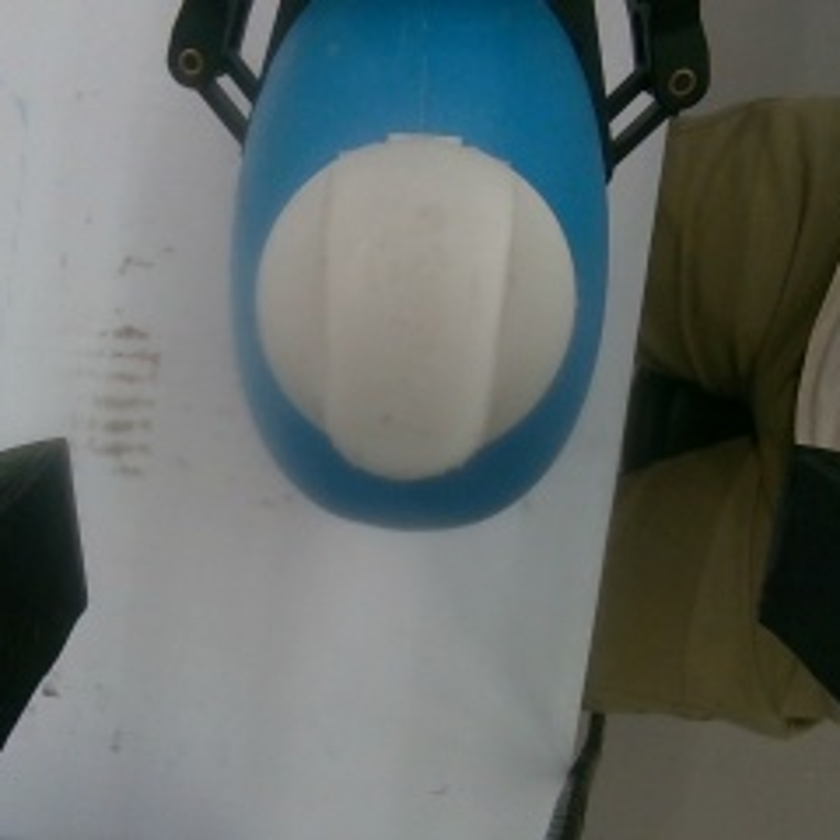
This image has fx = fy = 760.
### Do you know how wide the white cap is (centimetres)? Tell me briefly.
The white cap: about 3.3 cm.

